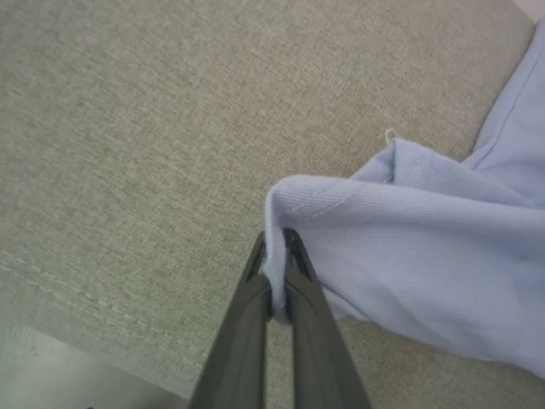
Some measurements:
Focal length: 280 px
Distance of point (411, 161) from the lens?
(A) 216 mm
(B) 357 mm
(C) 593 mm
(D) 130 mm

(D)

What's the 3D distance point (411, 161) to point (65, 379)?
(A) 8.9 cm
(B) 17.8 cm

(B)

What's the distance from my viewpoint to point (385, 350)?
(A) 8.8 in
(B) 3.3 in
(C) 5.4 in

(C)

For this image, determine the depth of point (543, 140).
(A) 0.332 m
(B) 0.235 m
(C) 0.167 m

(C)

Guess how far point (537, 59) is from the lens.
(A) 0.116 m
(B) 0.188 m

(B)

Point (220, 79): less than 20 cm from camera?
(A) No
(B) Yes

(B)

